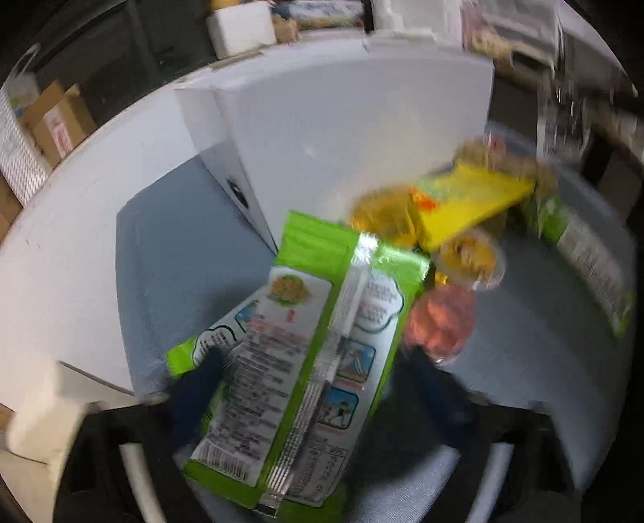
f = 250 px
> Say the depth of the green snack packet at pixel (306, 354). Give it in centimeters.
Roughly 10.0 cm
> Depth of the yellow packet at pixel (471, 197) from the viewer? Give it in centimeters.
Roughly 13.3 cm
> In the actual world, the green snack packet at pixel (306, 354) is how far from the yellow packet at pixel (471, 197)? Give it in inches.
Roughly 5.5 in
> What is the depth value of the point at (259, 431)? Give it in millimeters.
Roughly 88 mm
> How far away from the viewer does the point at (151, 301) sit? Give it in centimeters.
Roughly 16.8 cm
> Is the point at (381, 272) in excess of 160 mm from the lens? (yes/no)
No
